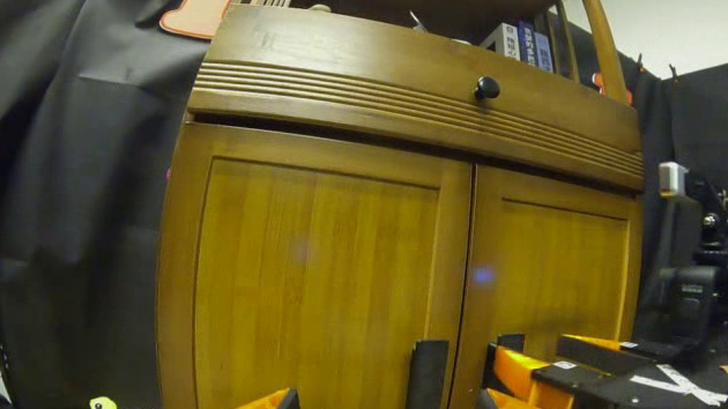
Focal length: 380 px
How much distance lies between the spot at pixel <470, 379> and the spot at pixel <446, 161>, point to point? Answer in millimeters. Tell me briefly. roughly 239 millimeters
Could you work out the distance between the spot at pixel <118, 331> and the spot at pixel <454, 136>? Answer in millimeters. Tell me briefly. Estimated: 636 millimeters.
Answer this for the image: the spot at pixel <454, 136> closer to the camera than the spot at pixel <603, 15>? Answer yes or no. Yes.
From the camera's point of view, is the spot at pixel <446, 161> more than 600 millimeters away? Answer yes or no. No.
Please identify which of the spot at pixel <119, 101> and the spot at pixel <470, 379> is nearest the camera. Tell me briefly. the spot at pixel <470, 379>
Say the depth of the spot at pixel <118, 331>. Answer in millimeters. Tell me briefly. The depth is 511 millimeters.
What distance separates the spot at pixel <119, 101> from the spot at pixel <500, 97>? Answer in millimeters. Tell me briefly. The distance is about 604 millimeters.
Checking: how far is the spot at pixel <500, 97> from my camera right now? Answer in millimeters. Tell me briefly. That's 352 millimeters.
